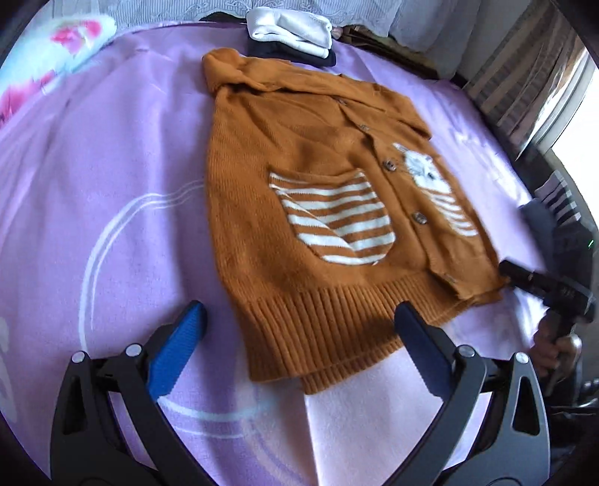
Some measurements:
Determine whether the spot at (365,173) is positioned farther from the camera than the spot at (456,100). No.
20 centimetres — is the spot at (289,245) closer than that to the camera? Yes.
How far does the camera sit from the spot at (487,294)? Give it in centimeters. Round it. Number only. 15
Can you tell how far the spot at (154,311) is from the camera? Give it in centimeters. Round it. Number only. 9
